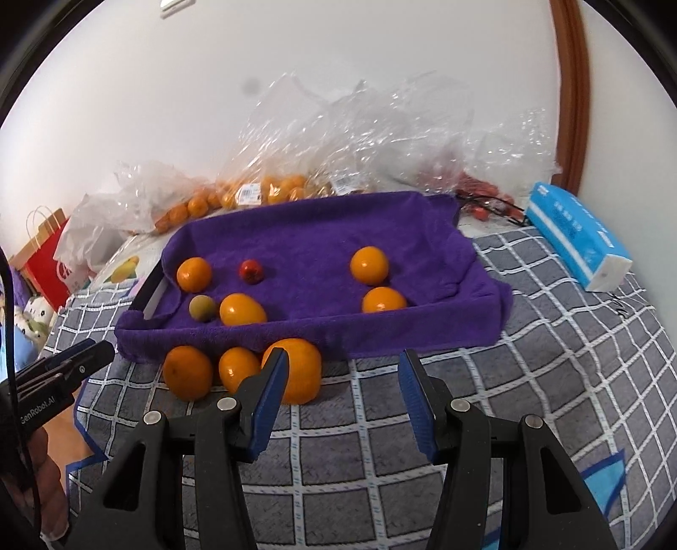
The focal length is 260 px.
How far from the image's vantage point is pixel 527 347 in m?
0.166

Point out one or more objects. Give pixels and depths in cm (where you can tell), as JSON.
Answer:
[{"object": "purple towel", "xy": [322, 237], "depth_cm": 30.6}, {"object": "red fruit", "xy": [251, 270], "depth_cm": 24.2}, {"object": "blue tissue pack", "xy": [580, 241]}]

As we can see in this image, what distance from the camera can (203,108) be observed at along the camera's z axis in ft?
1.193

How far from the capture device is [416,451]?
4.98 inches

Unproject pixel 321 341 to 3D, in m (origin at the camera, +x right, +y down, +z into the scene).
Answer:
(-0.015, 0.035, 0.172)

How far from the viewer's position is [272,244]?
1.005 ft

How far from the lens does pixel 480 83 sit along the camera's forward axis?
1.064ft

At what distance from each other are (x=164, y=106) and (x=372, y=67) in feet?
1.379

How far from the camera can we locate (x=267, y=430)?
0.076 meters

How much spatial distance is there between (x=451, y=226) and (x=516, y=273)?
3.57 inches

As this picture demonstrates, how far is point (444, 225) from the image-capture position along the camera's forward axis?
0.249 metres

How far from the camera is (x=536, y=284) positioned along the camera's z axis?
216 mm

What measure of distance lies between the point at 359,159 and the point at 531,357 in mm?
316

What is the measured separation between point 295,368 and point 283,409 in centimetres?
3.8

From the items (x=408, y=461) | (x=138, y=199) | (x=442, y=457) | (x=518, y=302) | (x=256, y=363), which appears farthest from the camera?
(x=138, y=199)

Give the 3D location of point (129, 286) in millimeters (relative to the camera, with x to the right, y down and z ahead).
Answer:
(-307, -2, 282)

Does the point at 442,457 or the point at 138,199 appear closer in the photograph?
the point at 442,457
